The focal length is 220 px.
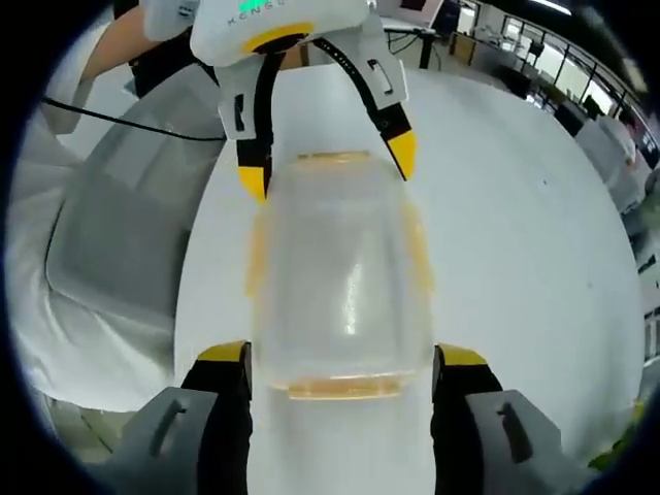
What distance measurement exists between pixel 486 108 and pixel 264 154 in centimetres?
58.3

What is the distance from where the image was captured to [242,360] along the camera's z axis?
0.274 ft

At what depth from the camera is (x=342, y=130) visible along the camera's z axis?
0.996 ft

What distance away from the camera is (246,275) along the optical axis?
0.209 m

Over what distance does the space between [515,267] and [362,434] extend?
24.8cm

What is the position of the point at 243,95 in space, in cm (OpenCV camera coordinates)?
(-6.1, -10.1, 10.5)

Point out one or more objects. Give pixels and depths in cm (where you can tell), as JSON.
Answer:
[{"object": "black cable", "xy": [113, 119]}, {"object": "container", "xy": [335, 278], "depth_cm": 18.8}]

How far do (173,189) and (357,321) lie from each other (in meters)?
0.299

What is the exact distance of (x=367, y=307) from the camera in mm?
178

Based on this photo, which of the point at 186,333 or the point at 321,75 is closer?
the point at 186,333

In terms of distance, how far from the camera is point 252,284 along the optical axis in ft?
0.672

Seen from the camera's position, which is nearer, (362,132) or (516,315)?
(516,315)

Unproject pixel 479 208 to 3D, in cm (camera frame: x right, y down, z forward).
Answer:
(18.3, -5.4, 23.7)

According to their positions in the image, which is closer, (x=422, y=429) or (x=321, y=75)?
(x=422, y=429)

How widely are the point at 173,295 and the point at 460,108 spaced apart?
24.67 inches

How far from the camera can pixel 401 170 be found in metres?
0.154

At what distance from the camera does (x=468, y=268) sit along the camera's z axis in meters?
0.204

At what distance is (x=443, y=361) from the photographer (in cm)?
8.3
